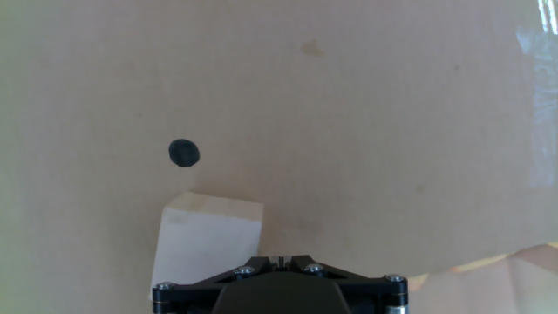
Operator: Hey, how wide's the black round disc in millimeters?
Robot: 21
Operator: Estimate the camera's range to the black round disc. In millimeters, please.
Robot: 297
